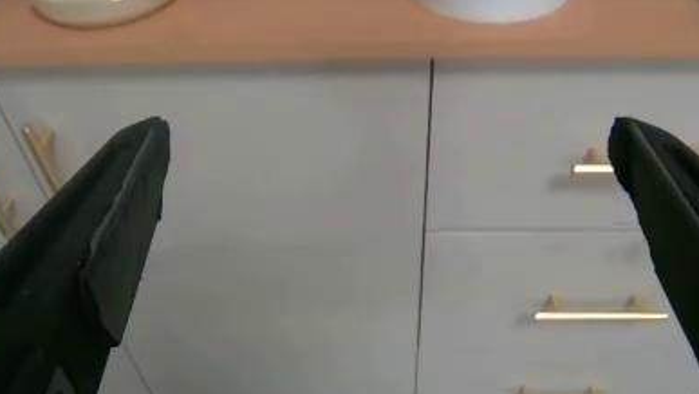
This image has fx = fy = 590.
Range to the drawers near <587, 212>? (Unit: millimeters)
~580mm
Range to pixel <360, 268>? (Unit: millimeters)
~653mm
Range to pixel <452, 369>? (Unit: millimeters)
~799mm
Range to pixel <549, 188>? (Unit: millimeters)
~556mm
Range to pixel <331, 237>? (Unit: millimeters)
~620mm
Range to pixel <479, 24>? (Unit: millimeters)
~438mm
